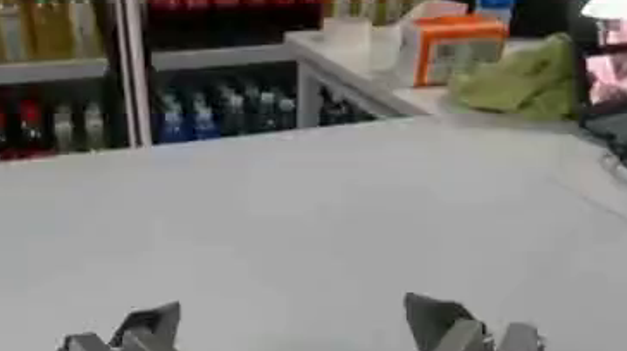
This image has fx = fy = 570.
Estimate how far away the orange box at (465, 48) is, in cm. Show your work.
Physical size ≈ 16.0 cm
Opposite edges: (399, 54), (503, 45)
Size in the image = √((503 - 399)² + (54 - 45)²) = 104 px
Distance from the camera = focal length × physical size / size in the image = 570 × 16.0 / 104 = 87.7 cm
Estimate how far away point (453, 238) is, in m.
0.462
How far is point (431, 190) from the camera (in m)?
0.543
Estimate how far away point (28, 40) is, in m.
1.231
